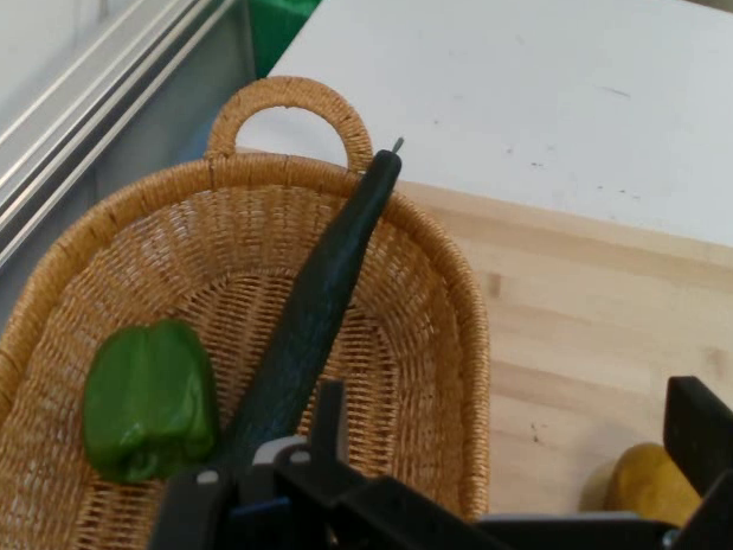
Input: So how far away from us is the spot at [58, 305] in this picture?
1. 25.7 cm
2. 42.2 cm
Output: 2. 42.2 cm
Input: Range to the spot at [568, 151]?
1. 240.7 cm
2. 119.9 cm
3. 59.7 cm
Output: 3. 59.7 cm
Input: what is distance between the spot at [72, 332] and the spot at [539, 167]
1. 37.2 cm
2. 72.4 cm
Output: 1. 37.2 cm
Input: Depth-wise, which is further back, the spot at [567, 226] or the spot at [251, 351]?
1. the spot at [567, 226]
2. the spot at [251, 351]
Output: 1. the spot at [567, 226]
